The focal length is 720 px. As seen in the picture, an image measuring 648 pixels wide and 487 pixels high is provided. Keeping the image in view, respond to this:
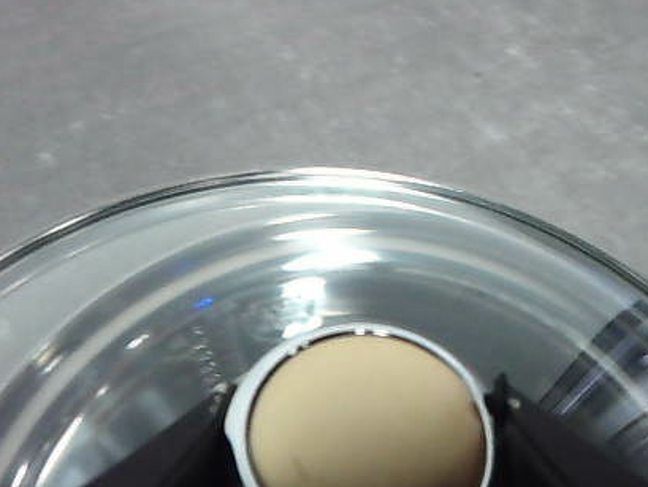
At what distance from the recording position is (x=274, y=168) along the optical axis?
460 mm

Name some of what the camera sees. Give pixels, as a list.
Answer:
- glass dome [129,338]

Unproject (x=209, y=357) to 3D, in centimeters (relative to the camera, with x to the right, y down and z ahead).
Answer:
(-2.9, 2.9, 18.6)

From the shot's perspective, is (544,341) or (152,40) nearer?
(544,341)

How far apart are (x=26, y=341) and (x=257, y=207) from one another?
0.224ft

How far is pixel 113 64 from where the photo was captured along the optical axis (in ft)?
1.731

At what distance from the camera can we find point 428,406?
0.112 meters

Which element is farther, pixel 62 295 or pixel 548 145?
pixel 548 145

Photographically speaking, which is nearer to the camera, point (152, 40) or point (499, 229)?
point (499, 229)

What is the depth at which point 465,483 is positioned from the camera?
10.5 centimetres

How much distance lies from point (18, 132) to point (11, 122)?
0.037 feet

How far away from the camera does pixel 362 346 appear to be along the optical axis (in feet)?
0.386

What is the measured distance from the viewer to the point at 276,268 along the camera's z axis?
196 mm

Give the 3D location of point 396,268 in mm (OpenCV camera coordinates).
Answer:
(20, 7, 195)

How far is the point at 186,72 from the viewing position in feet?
1.698

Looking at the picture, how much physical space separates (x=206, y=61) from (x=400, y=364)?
0.445m

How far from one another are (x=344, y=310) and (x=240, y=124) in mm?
314

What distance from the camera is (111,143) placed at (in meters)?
0.479
